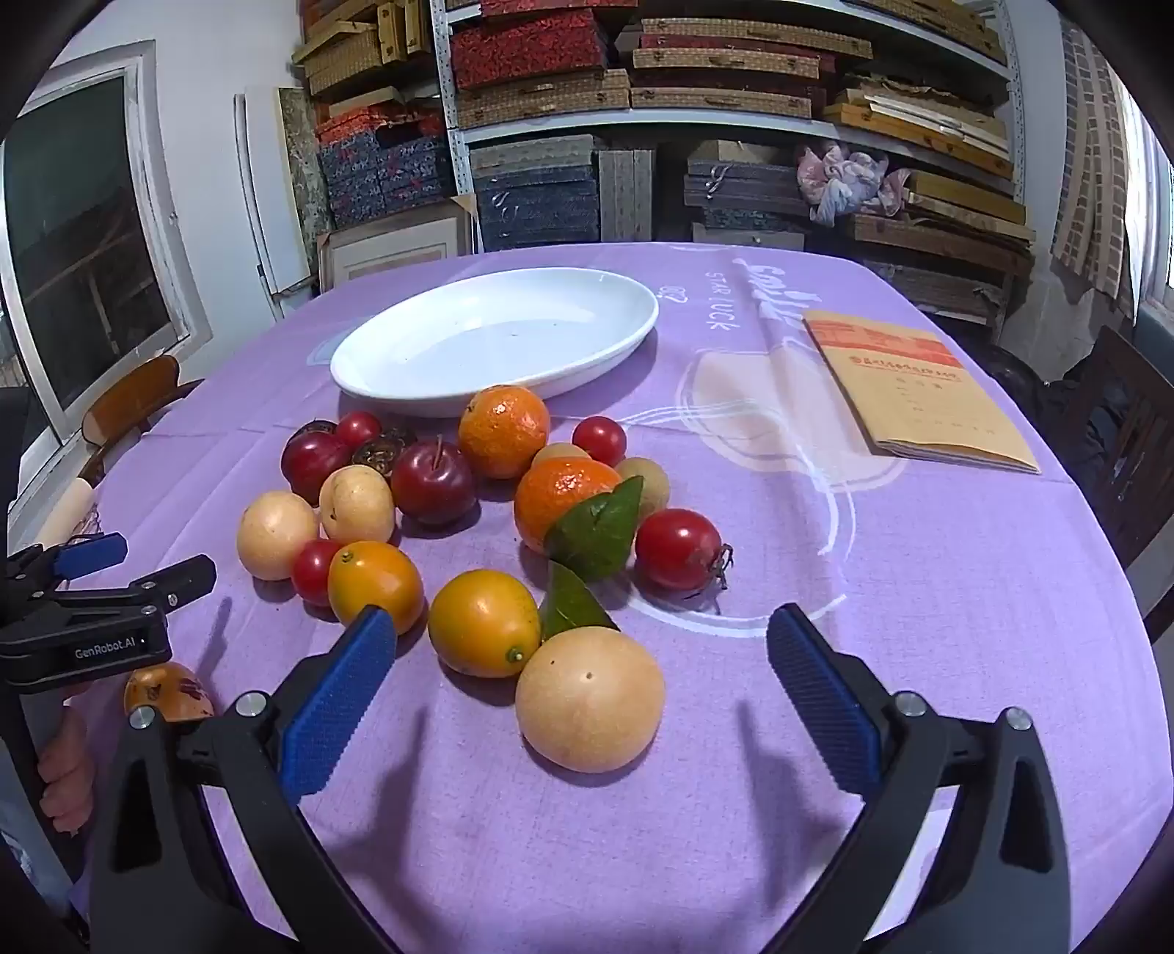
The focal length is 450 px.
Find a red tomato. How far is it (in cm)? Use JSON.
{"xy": [682, 555], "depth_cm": 15.6}
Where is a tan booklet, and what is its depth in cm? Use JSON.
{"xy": [915, 398], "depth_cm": 24.9}
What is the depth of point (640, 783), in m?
0.117
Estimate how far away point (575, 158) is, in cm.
112.4
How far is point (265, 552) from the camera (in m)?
0.168
